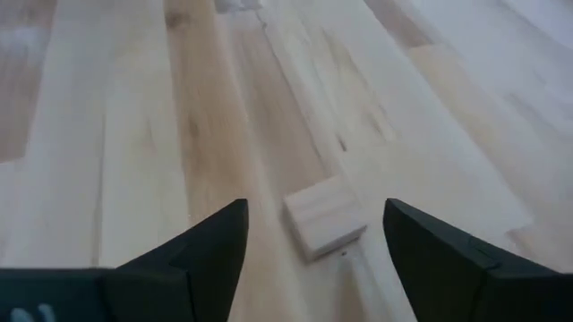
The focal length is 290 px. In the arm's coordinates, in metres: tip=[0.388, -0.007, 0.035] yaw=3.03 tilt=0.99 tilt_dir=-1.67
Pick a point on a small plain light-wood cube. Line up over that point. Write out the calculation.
Small plain light-wood cube: at (324, 217)
Where the gripper would land: (315, 239)
Offset right in the image: about 0.005 m
Offset up in the image: about 0.011 m
Image right, in the arm's axes = (cos(yaw), sin(yaw)) = (cos(3.03), sin(3.03)) = (-0.994, 0.111)
Image up, in the arm's axes = (-sin(yaw), cos(yaw)) = (-0.111, -0.994)
Move = offset right * image right + offset up * image up = 0.005 * (-0.994, 0.111) + 0.011 * (-0.111, -0.994) = (-0.006, -0.010) m
New position = tip + move = (0.388, -0.007) + (-0.006, -0.010) = (0.382, -0.017) m
Length of the move = sqrt((-0.006)^2 + (-0.010)^2) = 0.012 m
Lined up to begin with (within 0.02 m)? 0.012 < 0.02, so yes
